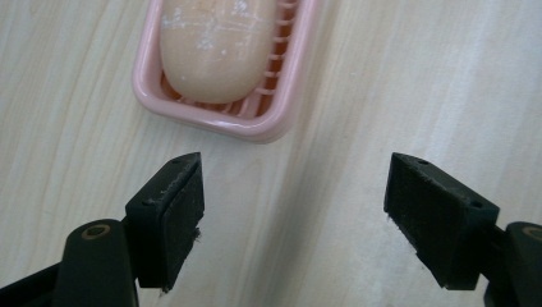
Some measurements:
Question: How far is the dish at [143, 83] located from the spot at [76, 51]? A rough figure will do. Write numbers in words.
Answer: eighty-three millimetres

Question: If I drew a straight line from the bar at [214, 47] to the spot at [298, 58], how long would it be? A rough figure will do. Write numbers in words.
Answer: forty millimetres

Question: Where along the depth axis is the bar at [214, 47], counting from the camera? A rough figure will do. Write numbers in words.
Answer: one hundred twenty-seven millimetres

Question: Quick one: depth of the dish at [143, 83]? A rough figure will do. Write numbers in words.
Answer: one hundred forty-four millimetres

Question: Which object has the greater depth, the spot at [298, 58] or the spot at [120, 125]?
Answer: the spot at [120, 125]

